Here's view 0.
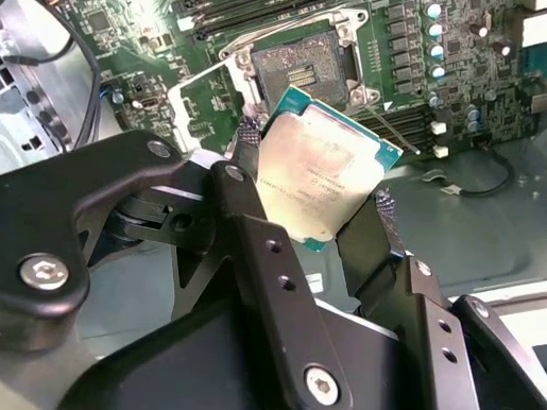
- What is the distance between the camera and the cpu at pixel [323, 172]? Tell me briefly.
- Around 13.9 cm.
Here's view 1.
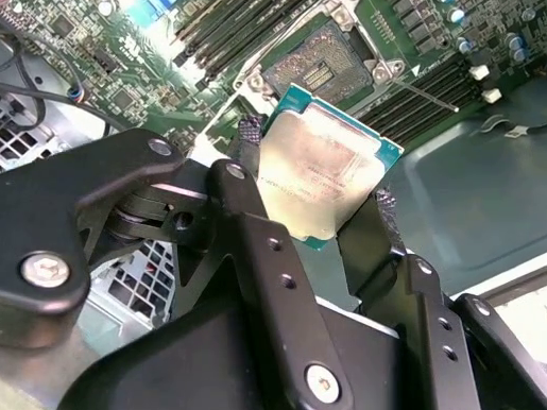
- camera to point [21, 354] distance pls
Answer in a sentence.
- Its depth is about 6.0 cm.
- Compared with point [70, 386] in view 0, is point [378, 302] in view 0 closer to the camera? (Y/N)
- N.
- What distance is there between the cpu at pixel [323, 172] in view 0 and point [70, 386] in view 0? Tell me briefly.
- Around 9.8 cm, point to point.
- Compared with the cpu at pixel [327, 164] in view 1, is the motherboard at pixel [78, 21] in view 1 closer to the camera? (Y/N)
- N.
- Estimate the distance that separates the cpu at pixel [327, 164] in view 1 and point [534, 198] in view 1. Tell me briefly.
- Straight line: 14.8 cm.
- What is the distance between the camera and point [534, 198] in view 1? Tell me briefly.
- Estimated at 22.4 cm.
